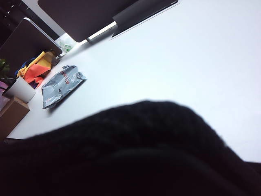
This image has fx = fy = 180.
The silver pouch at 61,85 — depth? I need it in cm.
86.5 cm
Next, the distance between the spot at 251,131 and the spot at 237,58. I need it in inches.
6.3 in
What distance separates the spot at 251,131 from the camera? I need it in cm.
25.4 cm
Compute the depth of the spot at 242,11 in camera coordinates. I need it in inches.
17.2 in
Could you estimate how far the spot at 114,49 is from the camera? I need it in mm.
837 mm
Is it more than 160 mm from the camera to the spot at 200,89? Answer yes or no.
yes
